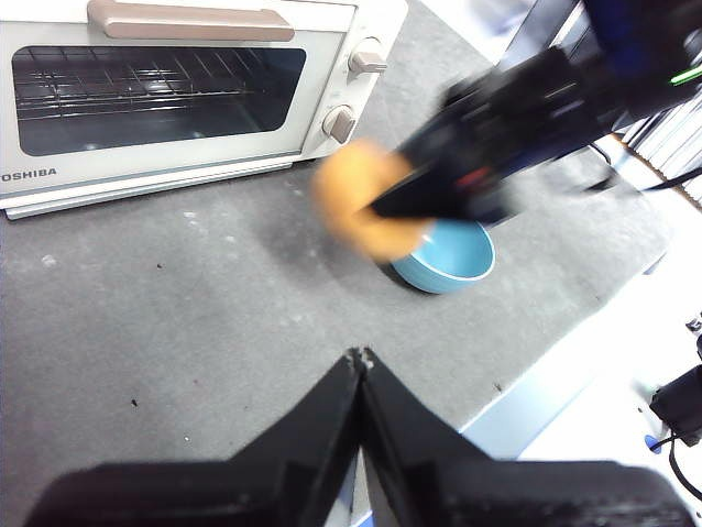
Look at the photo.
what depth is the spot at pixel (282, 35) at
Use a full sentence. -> From the lens, the spot at pixel (282, 35) is about 36.7 cm away.
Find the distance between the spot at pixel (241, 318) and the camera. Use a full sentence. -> Measured from the camera, the spot at pixel (241, 318) is 42.4 cm away.
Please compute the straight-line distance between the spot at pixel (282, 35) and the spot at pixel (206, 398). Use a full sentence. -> The distance from the spot at pixel (282, 35) to the spot at pixel (206, 398) is 27.1 cm.
